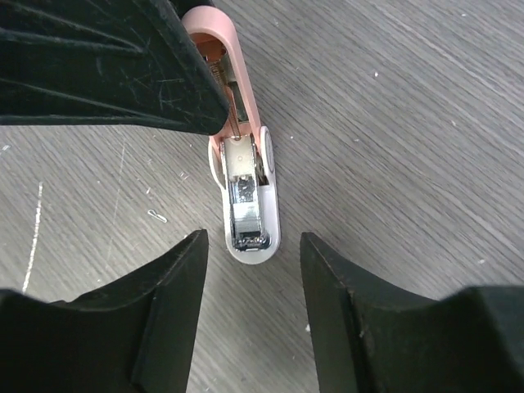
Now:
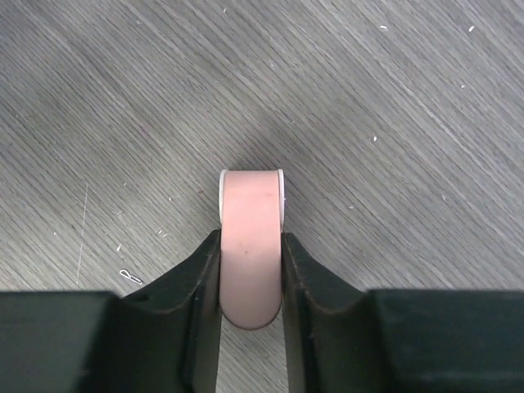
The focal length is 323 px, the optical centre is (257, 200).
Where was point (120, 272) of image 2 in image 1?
[148, 212]
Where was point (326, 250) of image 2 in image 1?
[334, 182]
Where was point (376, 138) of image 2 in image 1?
[377, 74]
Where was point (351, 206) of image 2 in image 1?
[357, 139]
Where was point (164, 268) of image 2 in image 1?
[185, 208]
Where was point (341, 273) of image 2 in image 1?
[350, 205]
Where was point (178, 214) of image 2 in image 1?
[197, 158]
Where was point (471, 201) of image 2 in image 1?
[485, 125]
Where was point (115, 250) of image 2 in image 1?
[145, 193]
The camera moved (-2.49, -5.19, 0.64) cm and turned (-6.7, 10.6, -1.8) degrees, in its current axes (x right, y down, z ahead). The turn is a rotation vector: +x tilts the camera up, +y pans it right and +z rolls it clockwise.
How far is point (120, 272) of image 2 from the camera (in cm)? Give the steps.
Same point in image 1: (148, 212)
Lens distortion: small
Without the rotation = (148, 212) rotated by (6.7, -10.6, 1.8) degrees = (76, 169)
Disparity in y = 169 − 272 = -103 px
Pixels from centre = 169 − 200 = -31 px
Depth = (focal length × move down − pixels from centre × move ahead) / disparity = (323 × (-5.19) − (-31) × 0.64) / (-103) = (-1676.37 − (-19.84)) / (-103) = -1656.53 / (-103) = 16.1 cm
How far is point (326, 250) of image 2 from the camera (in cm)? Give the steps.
Same point in image 1: (334, 182)
Lens distortion: small
Without the rotation = (334, 182) rotated by (6.7, -10.6, 1.8) degrees = (274, 146)
Disparity in y = 146 − 250 = -104 px
Pixels from centre = 146 − 200 = -54 px
Depth = (focal length × move down − pixels from centre × move ahead) / disparity = (323 × (-5.19) − (-54) × 0.64) / (-104) = (-1676.37 − (-34.56)) / (-104) = -1641.81 / (-104) = 15.8 cm
